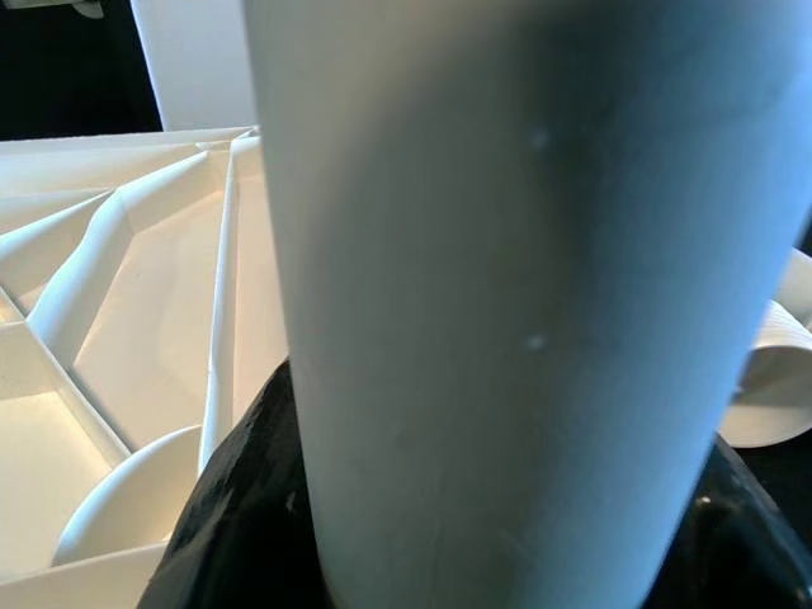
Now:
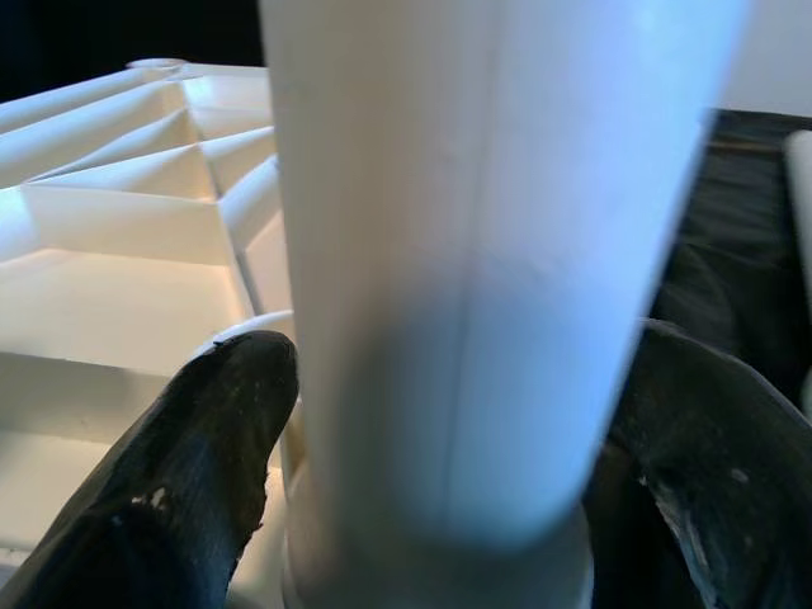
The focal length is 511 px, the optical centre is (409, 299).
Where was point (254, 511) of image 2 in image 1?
out of view
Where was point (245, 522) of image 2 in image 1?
out of view
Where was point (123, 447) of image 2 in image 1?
on the gripper
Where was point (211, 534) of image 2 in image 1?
out of view
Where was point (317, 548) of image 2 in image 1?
out of view
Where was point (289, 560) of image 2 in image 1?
out of view
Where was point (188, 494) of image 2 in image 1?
out of view
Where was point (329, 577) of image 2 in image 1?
out of view
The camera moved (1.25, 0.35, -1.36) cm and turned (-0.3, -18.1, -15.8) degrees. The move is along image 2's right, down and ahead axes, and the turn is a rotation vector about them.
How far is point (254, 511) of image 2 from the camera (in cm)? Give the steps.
In image 1: out of view, so can't triangulate
Depth by eye ≈ 7.0 cm
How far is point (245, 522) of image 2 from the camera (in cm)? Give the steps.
In image 1: out of view, so can't triangulate
Depth by eye ≈ 6.8 cm
